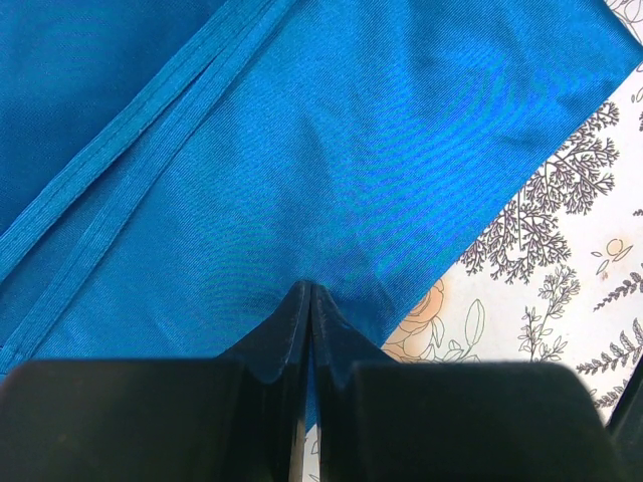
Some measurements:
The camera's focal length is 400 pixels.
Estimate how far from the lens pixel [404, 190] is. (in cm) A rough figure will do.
About 15cm.
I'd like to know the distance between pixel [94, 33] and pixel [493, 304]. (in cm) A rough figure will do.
approx 18cm
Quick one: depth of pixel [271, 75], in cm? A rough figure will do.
13cm from the camera.
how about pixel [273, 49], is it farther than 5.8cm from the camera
Yes.
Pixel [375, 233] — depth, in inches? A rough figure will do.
The depth is 6in.
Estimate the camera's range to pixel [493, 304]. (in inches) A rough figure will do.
Pixel [493, 304] sits about 6in away.
